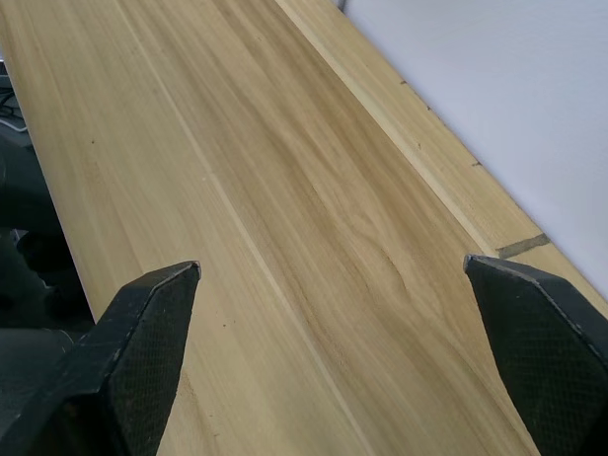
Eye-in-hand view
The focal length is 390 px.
Prompt: At what distance from the camera does the point at (110, 184) appear?
Response: 28.8 centimeters

Prompt: At what distance from the camera does the point at (256, 363) appear?
Response: 23.5 centimeters

Prompt: At what distance from the camera does the point at (258, 369) appear?
Response: 23.3 centimeters

Prompt: At what distance from the camera does the point at (570, 330) appear?
Response: 6.5 centimeters

Prompt: At what distance from the camera does the point at (170, 404) appear?
Response: 8.1 centimeters

Prompt: At what distance from the camera does the point at (354, 407) appear?
Response: 22.9 centimeters

